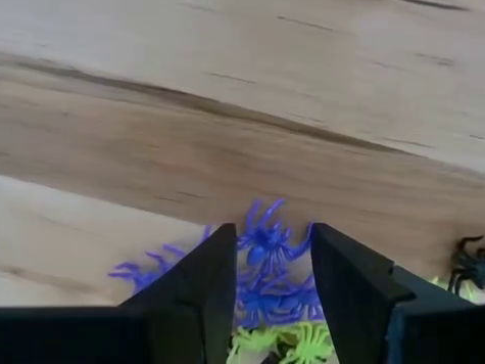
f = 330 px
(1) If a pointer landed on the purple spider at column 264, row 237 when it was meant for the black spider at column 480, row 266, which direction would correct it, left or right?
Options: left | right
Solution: right
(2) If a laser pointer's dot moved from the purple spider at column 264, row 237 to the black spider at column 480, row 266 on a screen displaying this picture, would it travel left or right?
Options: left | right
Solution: right
